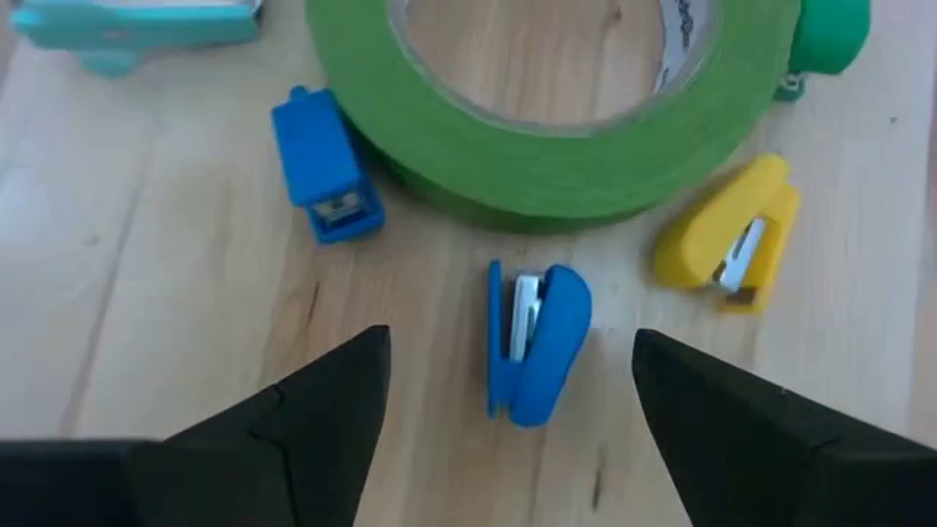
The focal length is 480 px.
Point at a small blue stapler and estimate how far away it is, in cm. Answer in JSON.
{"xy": [328, 166], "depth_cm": 10.7}
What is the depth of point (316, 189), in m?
0.10
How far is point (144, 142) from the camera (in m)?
0.13
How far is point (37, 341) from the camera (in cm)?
12.5
